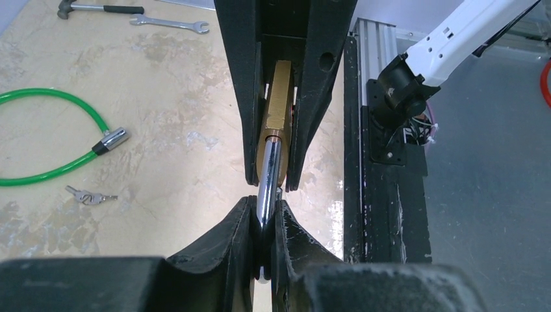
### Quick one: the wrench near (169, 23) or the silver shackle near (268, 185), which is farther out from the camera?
the wrench

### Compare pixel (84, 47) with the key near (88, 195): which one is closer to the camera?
the key near (88, 195)

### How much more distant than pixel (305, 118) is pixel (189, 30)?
~18.2 inches

